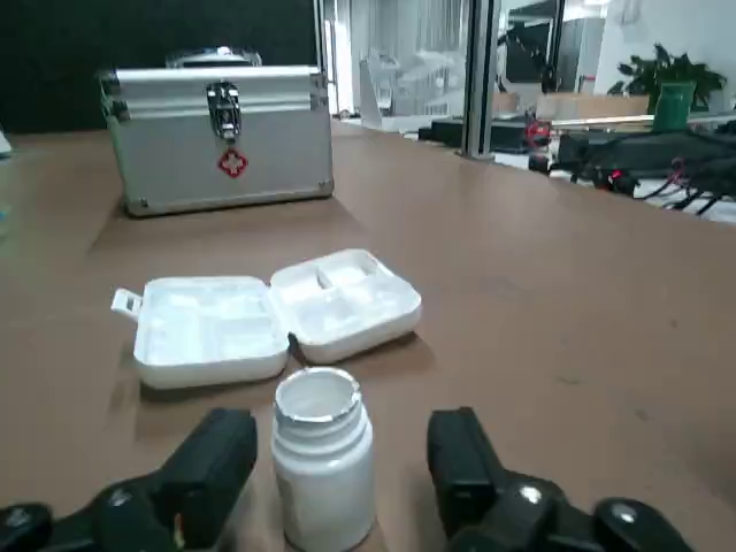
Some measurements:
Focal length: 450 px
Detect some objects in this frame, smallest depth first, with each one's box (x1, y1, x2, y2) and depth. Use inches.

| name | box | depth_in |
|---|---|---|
| white plastic bottle | [271, 368, 375, 552] | 5.0 |
| white pill box | [112, 250, 421, 389] | 9.8 |
| silver metal case | [101, 66, 334, 216] | 19.6 |
| green potted plant | [608, 44, 727, 114] | 121.7 |

